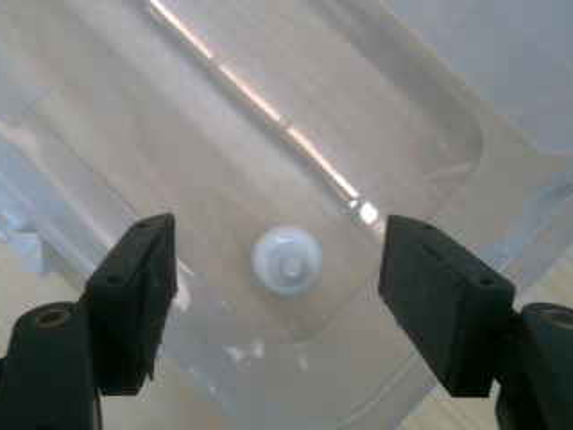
Let's figure out how wide the white cap is.
(A) 38 mm (B) 17 mm (C) 182 mm (D) 83 mm
A
